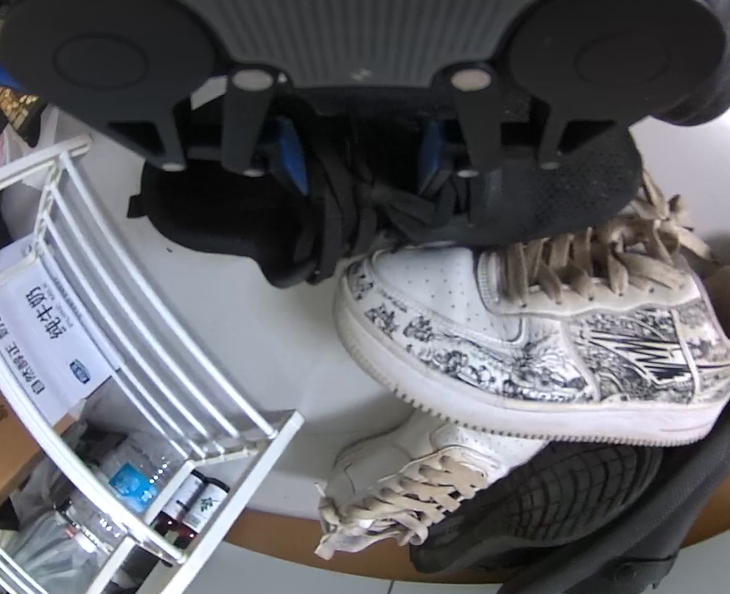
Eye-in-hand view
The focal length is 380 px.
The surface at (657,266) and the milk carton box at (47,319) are 68 cm apart.
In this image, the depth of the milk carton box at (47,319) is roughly 41 cm.
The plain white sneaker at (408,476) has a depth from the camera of 27 cm.
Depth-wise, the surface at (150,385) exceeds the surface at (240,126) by 42 cm.
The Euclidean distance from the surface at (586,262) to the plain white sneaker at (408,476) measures 20 cm.
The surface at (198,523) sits 53 cm from the camera.
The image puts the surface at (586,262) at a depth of 17 cm.
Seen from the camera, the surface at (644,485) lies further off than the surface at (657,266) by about 6 cm.
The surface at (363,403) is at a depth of 35 cm.
